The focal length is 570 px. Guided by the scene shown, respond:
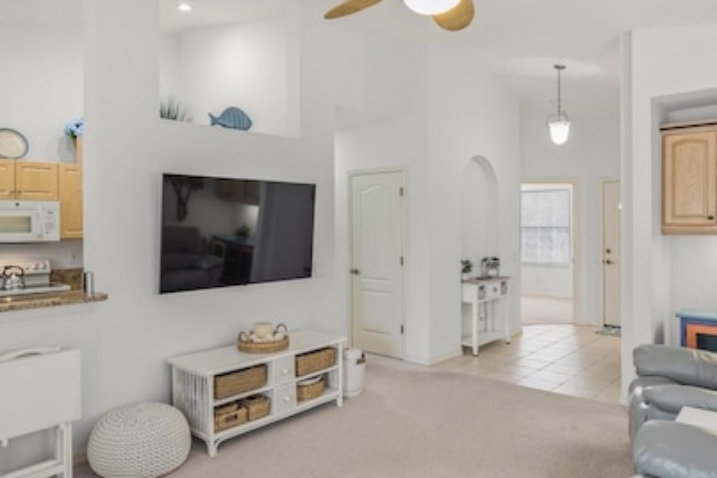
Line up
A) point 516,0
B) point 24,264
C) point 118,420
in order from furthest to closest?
point 24,264 → point 516,0 → point 118,420

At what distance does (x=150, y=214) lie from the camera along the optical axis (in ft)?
11.8

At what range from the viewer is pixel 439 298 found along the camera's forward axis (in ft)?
19.0

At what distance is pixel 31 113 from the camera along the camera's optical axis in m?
5.03

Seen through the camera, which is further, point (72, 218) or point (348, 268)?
point (348, 268)

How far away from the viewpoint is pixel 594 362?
6001 millimetres

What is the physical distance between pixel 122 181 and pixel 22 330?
102cm

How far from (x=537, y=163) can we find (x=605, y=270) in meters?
1.80

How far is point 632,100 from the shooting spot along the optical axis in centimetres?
448

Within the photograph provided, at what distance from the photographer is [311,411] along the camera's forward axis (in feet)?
14.2

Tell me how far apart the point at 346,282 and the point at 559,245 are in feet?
20.9

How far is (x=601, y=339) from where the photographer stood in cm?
719

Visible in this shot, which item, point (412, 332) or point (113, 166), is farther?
point (412, 332)

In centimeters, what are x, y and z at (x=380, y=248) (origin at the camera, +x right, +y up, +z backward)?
(23, -10, -599)

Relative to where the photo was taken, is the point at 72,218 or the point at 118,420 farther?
the point at 72,218

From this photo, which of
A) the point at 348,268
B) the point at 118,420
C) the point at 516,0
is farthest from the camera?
the point at 348,268

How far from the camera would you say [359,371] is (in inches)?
184

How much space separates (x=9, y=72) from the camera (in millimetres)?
4908

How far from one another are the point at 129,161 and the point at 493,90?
4560 millimetres

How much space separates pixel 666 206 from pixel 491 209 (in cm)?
269

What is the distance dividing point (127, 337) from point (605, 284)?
21.8 ft

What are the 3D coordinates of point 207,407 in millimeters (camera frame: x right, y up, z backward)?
(-924, -1029, -3468)

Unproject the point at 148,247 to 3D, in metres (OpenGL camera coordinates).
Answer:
(-1.34, -0.05, -3.60)
